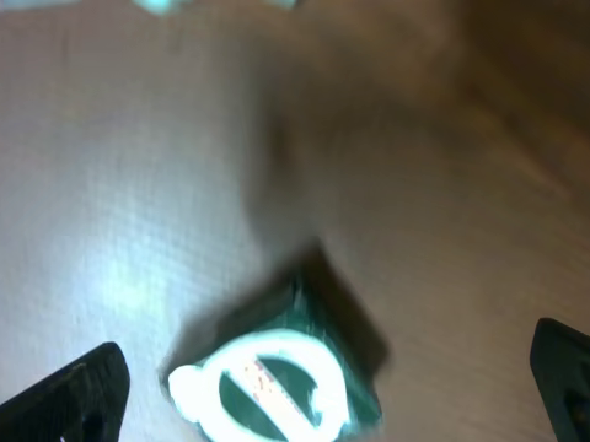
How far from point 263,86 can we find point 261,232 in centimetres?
5.4

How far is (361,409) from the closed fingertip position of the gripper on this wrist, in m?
0.09

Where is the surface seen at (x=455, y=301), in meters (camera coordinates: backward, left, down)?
(-0.165, -0.068, 0.034)

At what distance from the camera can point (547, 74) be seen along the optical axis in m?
0.14

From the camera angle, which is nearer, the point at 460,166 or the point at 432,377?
the point at 460,166

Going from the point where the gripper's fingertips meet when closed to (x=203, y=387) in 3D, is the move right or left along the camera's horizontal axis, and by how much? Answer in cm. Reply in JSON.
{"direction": "left", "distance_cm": 3.7}

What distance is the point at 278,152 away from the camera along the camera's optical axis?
0.15m

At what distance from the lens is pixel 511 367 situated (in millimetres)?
174

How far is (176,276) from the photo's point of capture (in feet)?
0.52

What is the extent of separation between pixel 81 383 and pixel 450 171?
0.14 meters

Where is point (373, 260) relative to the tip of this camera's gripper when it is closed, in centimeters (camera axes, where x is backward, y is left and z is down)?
(-6.5, -2.7, -1.8)

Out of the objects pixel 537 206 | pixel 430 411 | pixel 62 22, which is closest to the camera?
pixel 62 22

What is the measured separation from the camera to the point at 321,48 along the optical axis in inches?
5.50

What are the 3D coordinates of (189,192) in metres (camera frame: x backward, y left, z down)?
(-0.151, 0.039, -0.011)

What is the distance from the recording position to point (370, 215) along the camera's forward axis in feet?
0.51

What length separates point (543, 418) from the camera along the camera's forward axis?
7.14 inches

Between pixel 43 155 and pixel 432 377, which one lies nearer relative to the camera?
pixel 43 155

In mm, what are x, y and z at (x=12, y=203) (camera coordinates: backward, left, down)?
(-151, 103, -7)

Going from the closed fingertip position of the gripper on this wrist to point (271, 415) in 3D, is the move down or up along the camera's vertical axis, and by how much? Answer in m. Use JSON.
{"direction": "down", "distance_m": 0.036}

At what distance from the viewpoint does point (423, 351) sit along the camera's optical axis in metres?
0.17

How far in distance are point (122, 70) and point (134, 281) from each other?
79mm

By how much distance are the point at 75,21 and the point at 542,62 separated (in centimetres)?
16.6

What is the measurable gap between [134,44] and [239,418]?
0.449 ft

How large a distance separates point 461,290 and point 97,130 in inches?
6.08

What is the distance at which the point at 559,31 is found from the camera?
0.458 ft

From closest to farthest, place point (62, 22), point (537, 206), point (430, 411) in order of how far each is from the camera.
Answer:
point (62, 22) < point (537, 206) < point (430, 411)
